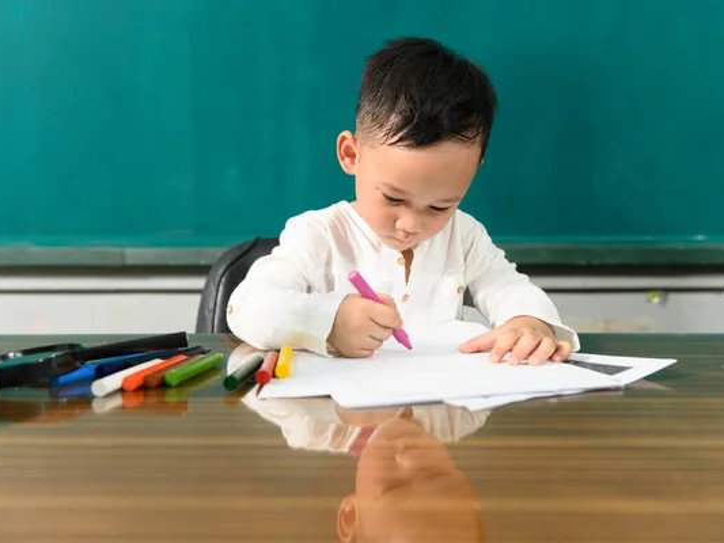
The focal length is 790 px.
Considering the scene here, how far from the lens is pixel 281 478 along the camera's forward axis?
449 mm

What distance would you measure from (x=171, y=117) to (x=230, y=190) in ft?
0.62

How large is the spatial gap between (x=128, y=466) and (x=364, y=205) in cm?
63

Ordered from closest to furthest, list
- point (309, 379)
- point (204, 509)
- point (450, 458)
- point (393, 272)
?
point (204, 509) → point (450, 458) → point (309, 379) → point (393, 272)

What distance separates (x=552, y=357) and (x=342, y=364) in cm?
22

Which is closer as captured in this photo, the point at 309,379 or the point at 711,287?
the point at 309,379

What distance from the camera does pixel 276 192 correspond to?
1.65m

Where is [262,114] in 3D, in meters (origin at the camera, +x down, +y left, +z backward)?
(-0.32, 0.20, -1.63)

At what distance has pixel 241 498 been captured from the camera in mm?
416

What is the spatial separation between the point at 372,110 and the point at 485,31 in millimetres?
673

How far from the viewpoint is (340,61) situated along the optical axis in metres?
1.62

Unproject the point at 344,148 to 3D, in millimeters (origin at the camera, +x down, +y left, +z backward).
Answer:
(-172, 25, -1110)

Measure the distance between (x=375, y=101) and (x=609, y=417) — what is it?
0.59 metres

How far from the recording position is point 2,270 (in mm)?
1604

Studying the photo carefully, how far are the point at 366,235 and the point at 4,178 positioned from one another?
0.89 meters

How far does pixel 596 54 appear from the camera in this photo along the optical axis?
161cm

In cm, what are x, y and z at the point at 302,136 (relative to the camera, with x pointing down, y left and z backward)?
(-28, 12, -164)

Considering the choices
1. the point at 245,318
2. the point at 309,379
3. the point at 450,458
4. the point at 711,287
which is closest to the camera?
the point at 450,458

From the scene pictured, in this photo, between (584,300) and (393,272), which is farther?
(584,300)

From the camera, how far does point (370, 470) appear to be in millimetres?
463

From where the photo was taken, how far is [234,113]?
1.63 meters

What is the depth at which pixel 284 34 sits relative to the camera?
1621 millimetres
